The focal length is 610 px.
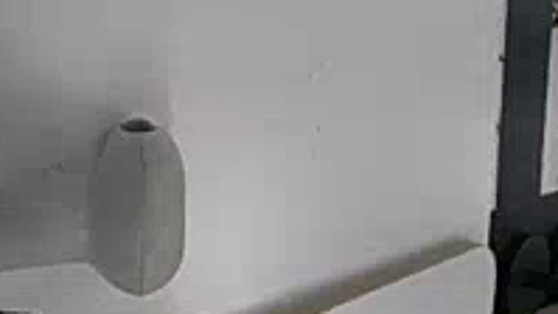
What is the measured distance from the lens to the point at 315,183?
1.249ft

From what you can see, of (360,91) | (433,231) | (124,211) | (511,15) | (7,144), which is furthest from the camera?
(511,15)

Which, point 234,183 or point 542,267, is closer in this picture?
point 234,183

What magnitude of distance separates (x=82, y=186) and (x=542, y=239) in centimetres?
229.8

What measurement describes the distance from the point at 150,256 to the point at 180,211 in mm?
20

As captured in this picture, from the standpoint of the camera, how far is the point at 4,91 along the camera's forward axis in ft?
0.818

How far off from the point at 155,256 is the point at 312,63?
0.601ft

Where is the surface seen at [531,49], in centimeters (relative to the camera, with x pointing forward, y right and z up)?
(210.0, 86.3, 37.2)

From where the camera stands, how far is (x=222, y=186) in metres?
0.333

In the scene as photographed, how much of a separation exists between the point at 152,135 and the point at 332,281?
207mm

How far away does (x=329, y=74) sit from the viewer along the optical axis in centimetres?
37.8

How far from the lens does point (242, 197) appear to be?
1.127ft

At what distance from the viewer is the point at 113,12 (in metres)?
0.278

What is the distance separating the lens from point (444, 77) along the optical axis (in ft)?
1.512

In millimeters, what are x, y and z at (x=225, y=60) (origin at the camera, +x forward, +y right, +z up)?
(323, -29, 52)

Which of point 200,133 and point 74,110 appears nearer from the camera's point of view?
point 74,110

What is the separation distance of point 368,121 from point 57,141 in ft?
0.695

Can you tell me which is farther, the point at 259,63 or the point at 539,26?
the point at 539,26

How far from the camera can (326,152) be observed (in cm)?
38.4

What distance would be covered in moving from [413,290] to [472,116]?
0.153 meters

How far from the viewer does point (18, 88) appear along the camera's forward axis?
253 mm

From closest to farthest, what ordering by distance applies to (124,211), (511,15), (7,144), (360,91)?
(124,211) < (7,144) < (360,91) < (511,15)

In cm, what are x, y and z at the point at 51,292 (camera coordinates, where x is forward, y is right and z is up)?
(27.5, -10.4, -6.2)
